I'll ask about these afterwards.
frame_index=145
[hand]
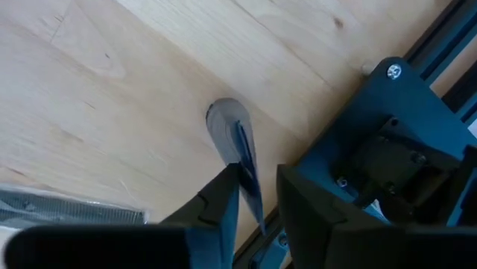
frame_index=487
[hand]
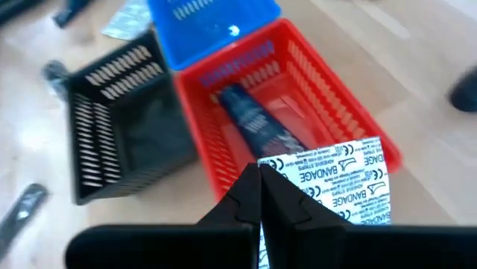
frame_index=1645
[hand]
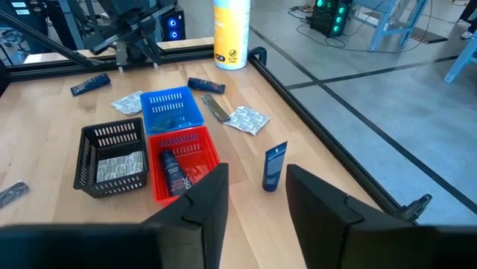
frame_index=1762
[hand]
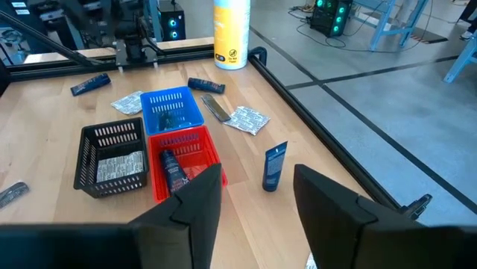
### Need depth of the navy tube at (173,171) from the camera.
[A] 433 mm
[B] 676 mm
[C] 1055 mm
A

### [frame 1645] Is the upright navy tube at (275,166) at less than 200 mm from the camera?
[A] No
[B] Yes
A

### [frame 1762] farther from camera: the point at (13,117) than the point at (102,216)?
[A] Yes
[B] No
A

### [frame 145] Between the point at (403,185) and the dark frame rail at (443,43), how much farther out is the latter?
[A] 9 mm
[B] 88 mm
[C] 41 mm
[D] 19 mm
C

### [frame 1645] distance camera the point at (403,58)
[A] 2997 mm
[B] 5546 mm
A

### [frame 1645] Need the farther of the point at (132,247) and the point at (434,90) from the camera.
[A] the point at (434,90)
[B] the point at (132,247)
A

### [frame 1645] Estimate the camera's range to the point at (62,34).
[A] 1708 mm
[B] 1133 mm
A

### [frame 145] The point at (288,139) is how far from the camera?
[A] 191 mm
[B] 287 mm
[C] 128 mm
A

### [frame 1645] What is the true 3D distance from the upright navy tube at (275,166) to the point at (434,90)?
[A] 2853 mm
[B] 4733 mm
A

